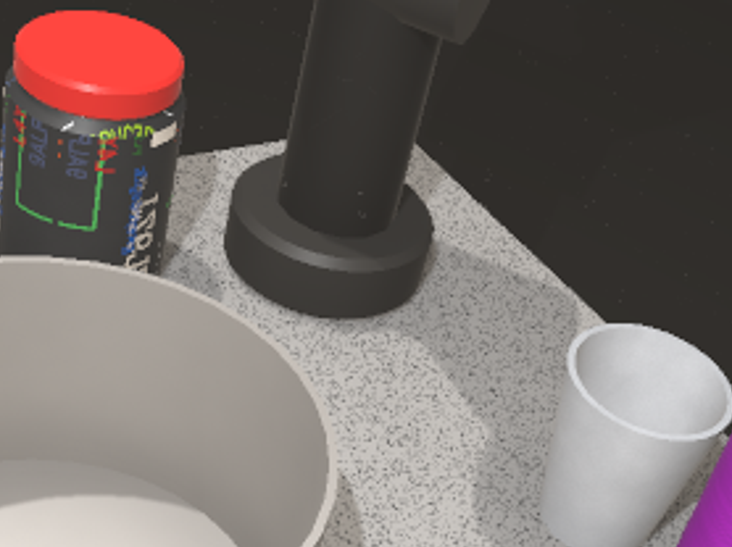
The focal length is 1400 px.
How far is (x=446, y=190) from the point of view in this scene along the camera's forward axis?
0.76m

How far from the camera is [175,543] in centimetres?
51.6

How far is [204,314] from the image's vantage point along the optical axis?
1.600 feet

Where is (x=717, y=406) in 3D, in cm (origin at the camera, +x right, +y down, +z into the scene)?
(13.8, 5.2, 53.8)

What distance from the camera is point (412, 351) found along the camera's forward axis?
640 millimetres

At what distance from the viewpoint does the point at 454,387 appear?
0.62m

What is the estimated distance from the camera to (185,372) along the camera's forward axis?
1.653ft

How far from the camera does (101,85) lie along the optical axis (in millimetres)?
555

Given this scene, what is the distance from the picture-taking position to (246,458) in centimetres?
50.2

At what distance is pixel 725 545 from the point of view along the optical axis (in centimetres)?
51.5
